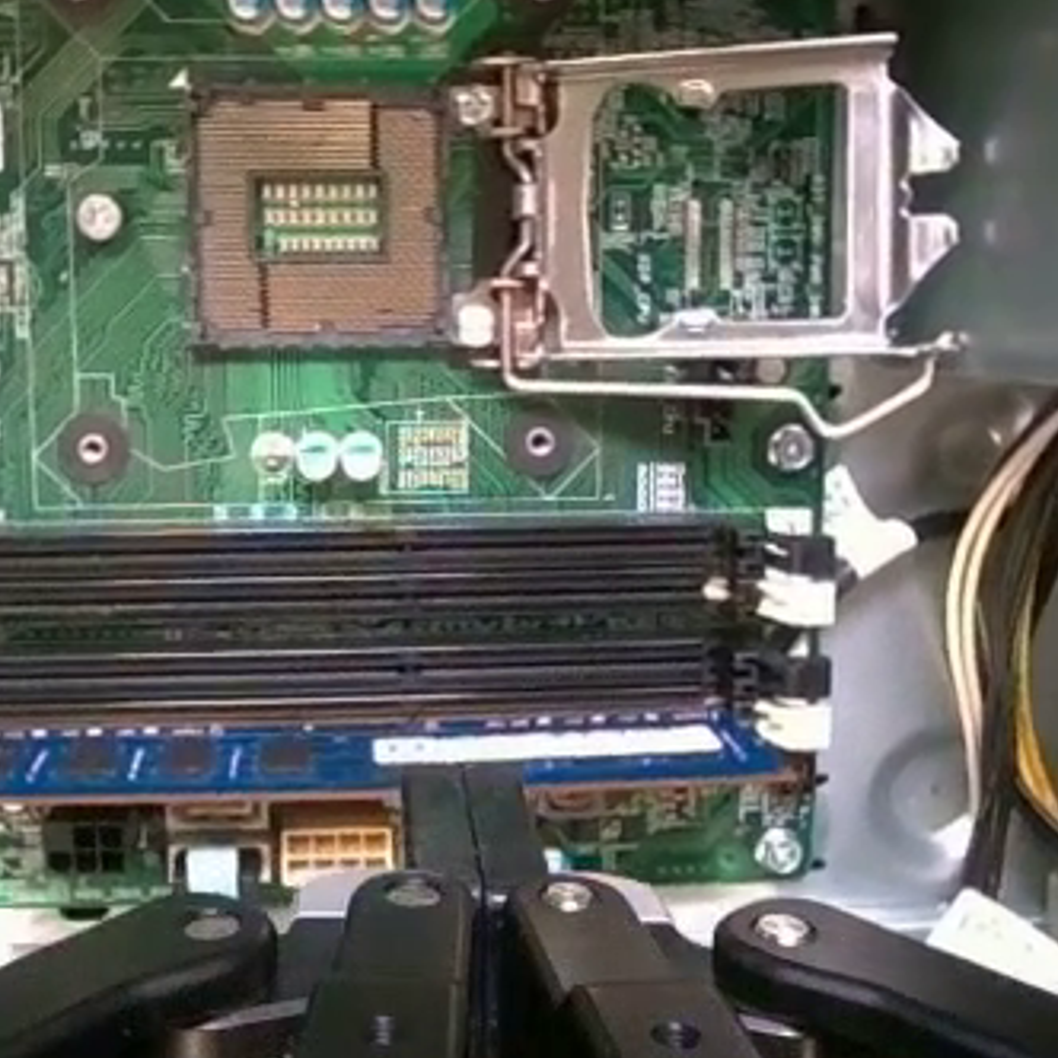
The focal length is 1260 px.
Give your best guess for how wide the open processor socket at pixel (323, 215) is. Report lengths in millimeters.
40mm
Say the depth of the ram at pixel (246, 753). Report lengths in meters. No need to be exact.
0.20m
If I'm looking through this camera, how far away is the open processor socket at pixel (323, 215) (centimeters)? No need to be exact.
21cm
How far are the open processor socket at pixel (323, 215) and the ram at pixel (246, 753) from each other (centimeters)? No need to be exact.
9cm
